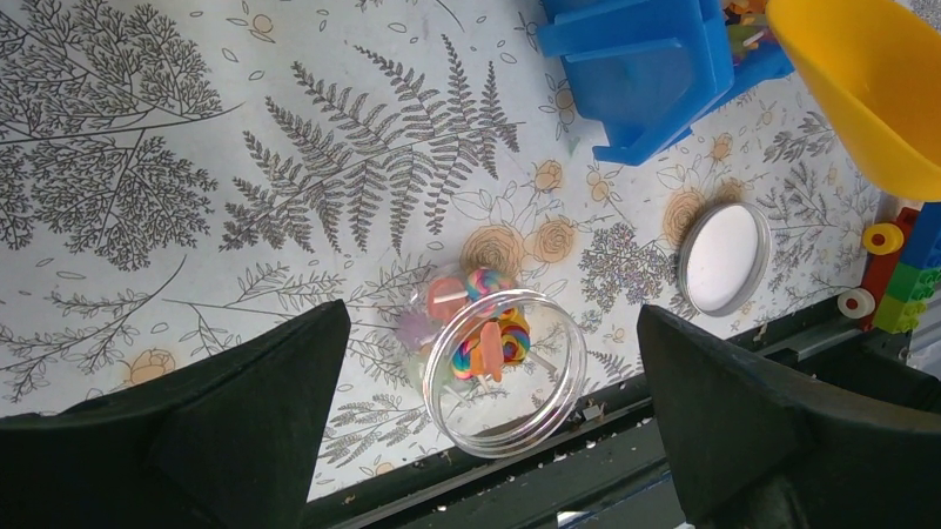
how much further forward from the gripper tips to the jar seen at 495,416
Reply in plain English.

About 43 mm along the axis.

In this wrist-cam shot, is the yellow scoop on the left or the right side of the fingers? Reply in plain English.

Right, that's it.

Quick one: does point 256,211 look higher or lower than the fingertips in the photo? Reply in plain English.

In the photo, point 256,211 appears higher than the fingertips.

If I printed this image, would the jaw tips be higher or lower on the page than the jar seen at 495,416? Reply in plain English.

In the image, the jaw tips appear higher than the jar seen at 495,416.

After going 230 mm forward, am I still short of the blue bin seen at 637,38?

No.

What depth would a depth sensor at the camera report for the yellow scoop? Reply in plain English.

217 mm from the camera.

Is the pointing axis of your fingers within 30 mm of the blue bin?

No.

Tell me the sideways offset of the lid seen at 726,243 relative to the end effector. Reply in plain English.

About 172 mm right.

